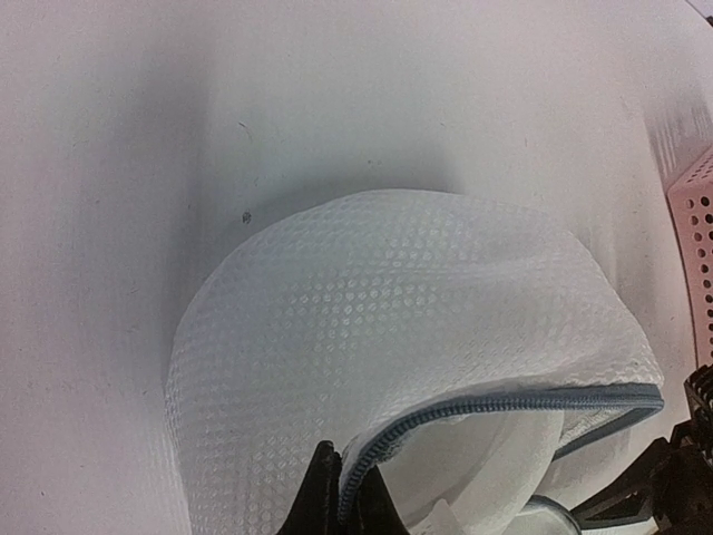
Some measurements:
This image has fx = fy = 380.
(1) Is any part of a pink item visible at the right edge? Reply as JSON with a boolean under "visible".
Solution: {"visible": true}
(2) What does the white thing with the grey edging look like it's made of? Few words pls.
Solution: Thin mesh fabric
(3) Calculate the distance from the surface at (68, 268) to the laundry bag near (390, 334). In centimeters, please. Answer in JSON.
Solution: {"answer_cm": 14.4}
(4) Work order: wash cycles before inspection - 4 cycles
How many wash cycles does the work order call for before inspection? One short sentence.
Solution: The work order calls for 4 cycles before inspection.
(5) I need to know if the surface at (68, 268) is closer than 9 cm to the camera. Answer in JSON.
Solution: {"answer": false}
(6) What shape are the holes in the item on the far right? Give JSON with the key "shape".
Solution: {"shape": "round"}
